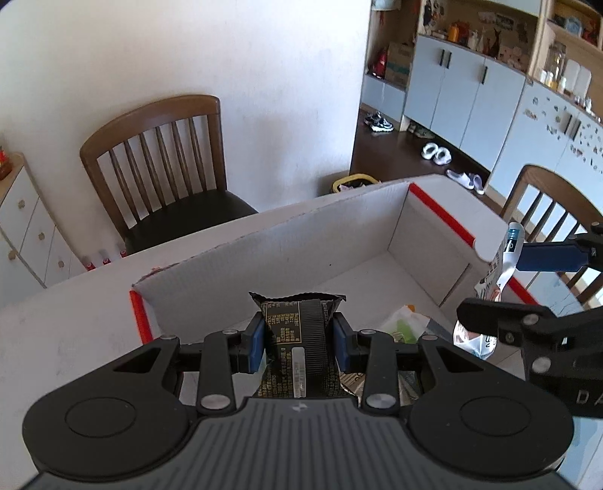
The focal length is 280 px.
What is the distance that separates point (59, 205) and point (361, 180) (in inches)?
50.64

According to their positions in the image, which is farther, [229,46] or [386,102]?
[386,102]

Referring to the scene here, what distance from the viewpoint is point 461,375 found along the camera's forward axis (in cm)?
6.2

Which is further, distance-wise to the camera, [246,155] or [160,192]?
[246,155]

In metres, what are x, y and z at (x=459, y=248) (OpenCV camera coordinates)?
(0.156, -0.002, 0.240)

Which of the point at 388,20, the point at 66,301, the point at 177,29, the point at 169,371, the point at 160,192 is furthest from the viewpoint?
the point at 388,20

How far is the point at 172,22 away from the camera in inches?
21.44

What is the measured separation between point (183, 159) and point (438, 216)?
823 millimetres

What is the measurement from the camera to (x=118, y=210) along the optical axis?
2.463ft

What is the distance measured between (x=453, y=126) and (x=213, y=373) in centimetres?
236.1

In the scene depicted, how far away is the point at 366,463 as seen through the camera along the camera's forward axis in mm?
40

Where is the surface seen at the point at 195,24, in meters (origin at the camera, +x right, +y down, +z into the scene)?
(-0.299, -0.657, 0.582)

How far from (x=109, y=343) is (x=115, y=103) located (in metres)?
0.745

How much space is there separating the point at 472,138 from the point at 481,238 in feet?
6.118

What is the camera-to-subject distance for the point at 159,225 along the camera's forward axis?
0.826 m

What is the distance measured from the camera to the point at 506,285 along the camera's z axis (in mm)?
200

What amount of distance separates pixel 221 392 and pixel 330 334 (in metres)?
0.078

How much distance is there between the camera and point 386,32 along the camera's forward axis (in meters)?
2.025

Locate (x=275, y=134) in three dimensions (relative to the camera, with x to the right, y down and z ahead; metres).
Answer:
(-0.084, -0.439, 1.007)

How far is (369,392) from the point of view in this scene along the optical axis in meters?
0.062

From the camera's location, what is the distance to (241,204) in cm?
90.4

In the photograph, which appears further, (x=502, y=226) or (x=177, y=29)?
(x=177, y=29)

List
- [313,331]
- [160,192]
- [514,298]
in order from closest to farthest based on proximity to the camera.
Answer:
1. [313,331]
2. [514,298]
3. [160,192]
